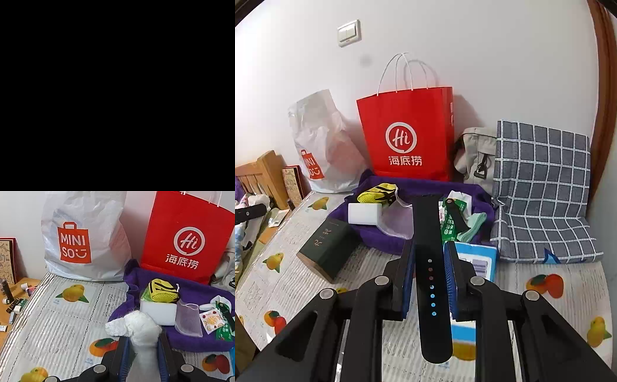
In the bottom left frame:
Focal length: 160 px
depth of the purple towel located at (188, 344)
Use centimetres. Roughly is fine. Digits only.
30
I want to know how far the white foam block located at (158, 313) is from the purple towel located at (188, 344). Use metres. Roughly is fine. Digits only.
0.09
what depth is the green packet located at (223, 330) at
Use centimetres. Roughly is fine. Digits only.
34
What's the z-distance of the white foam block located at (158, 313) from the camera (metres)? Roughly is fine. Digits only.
0.33
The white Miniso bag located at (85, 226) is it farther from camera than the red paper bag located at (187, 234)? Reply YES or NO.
NO
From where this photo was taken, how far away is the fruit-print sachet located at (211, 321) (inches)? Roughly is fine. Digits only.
14
